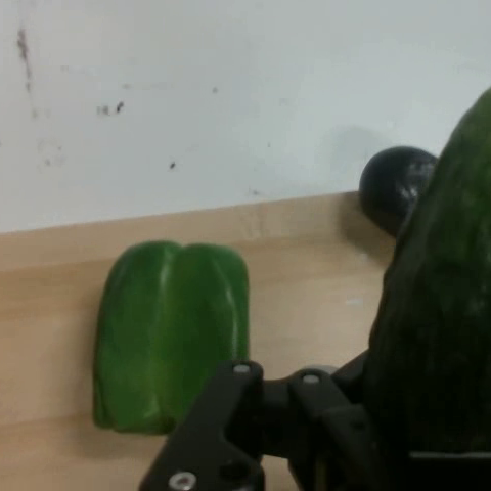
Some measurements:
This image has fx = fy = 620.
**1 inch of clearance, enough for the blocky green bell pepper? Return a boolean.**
false

